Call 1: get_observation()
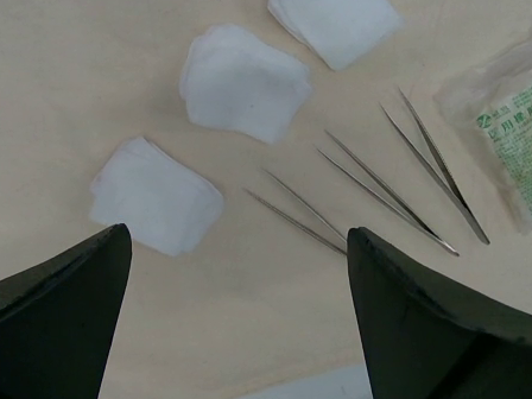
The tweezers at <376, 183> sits seven inches from the gripper's fingertips.
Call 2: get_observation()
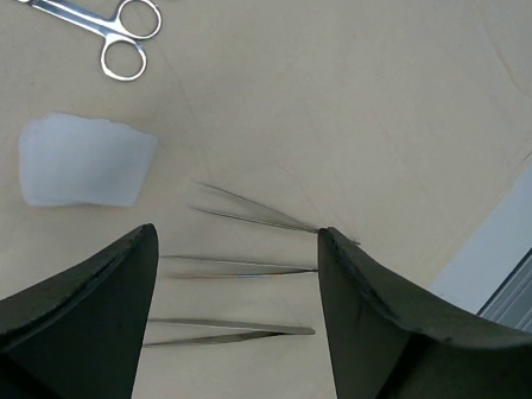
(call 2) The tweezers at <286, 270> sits seven inches from the gripper's fingertips.
